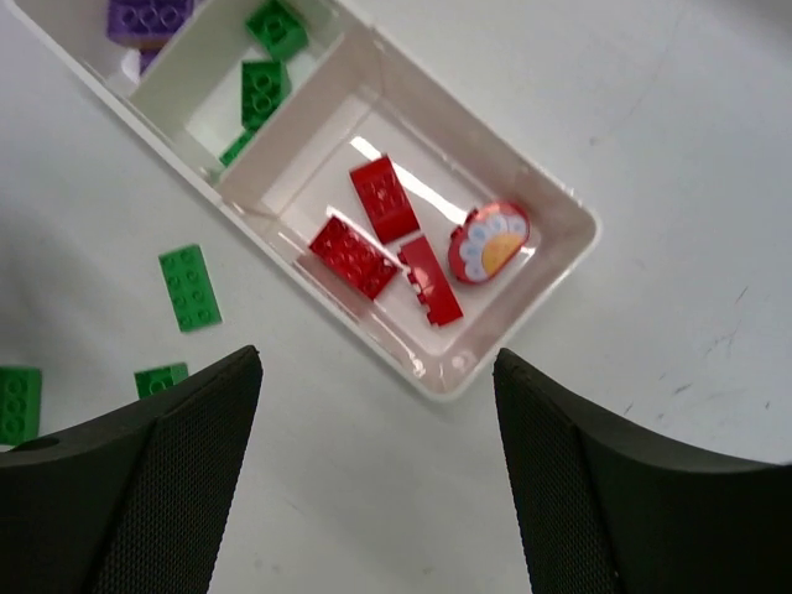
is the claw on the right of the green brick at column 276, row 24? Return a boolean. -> True
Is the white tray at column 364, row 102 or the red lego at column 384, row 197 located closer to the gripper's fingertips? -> The red lego
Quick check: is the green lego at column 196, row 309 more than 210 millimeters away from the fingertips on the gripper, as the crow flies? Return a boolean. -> True
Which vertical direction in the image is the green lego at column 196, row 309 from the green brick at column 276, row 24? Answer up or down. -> Down
